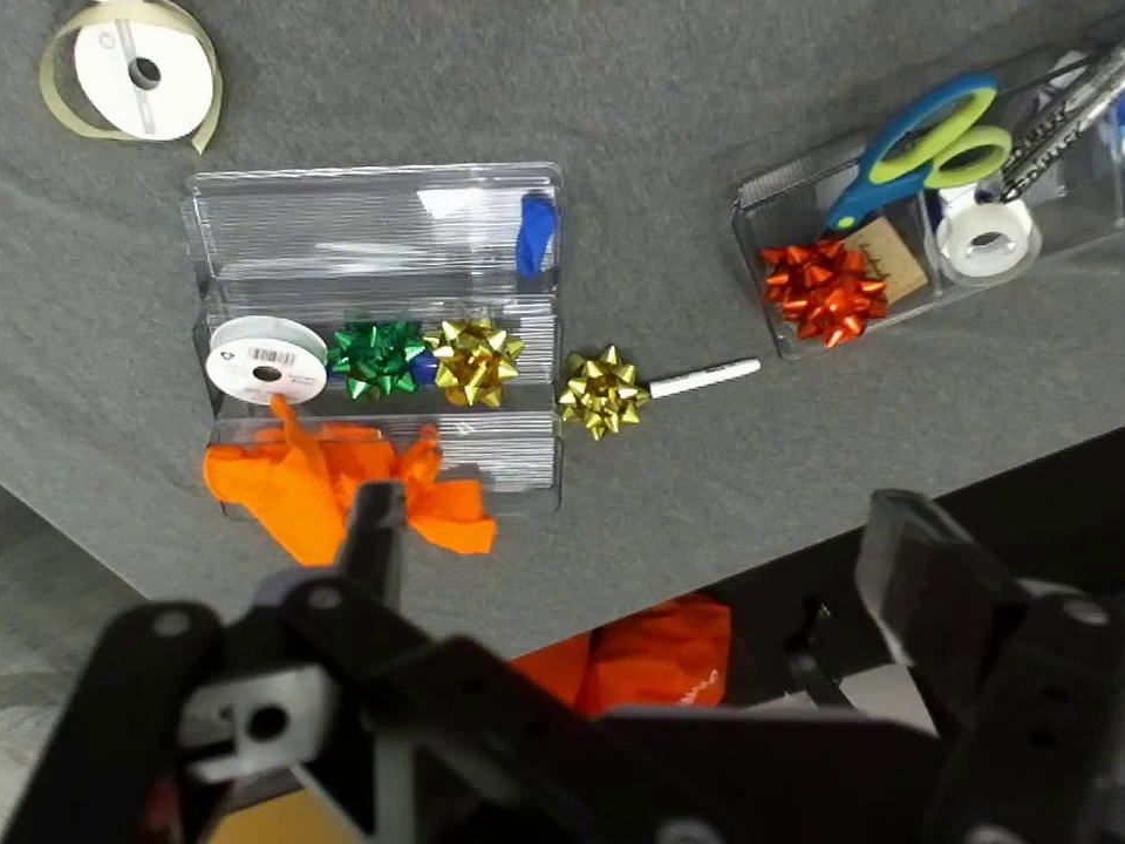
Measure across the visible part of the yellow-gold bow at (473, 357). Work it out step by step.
Real size ~ 5.9 cm
Edge pixels: (471, 406), (475, 320)
Size in the image = sqrt((475 - 471)**2 + (406 - 320)**2) = 86 px
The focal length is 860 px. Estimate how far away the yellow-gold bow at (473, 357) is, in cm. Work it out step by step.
Depth = focal length * real size / size in the image = 860 * 5.9 / 86 = 59.0 cm
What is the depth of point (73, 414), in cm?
70.7
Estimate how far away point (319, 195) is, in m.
0.590
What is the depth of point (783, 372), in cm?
69.0
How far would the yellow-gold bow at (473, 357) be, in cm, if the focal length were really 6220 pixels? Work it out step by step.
Depth = focal length * real size / size in the image = 6220 * 5.9 / 86 = 426.7 cm
